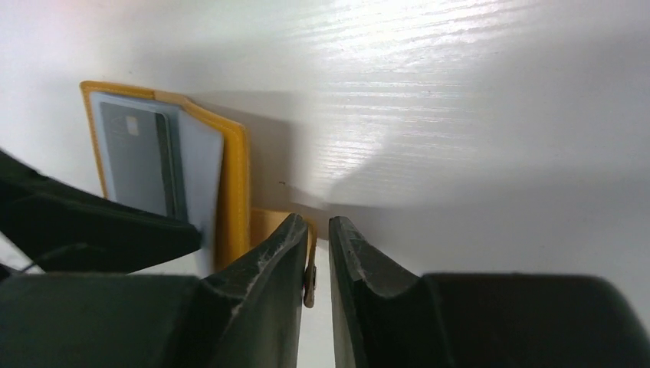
Question: Would a 0.1 metres advance of the TCP along its approach vector fall short of the thin credit card at (136, 128)?
Answer: No.

Question: Does the end effector need a leftward or rightward shift to align with the thin credit card at (136, 128)?
Answer: left

